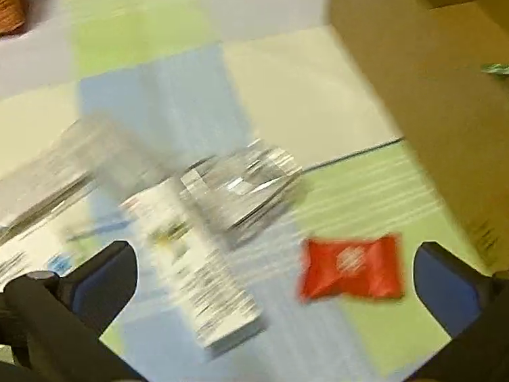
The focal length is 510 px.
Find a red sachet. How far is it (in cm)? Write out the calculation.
Pixel: (351, 268)
Endpoints: (302, 269), (402, 267)
Size in the image = √((402 − 302)² + (269 − 267)²) = 100 px
Physical size ≈ 6.8 cm
Depth = focal length × physical size / size in the image = 510 × 6.8 / 100 = 34.7 cm
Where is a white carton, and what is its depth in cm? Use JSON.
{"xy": [195, 270], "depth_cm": 30.8}
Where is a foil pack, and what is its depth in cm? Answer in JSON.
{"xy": [243, 192], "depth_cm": 35.2}
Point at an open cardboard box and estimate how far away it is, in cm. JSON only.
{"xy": [429, 74], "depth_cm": 35.7}
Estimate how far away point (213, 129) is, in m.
0.426
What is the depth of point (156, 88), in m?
0.456
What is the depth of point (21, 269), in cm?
29.9
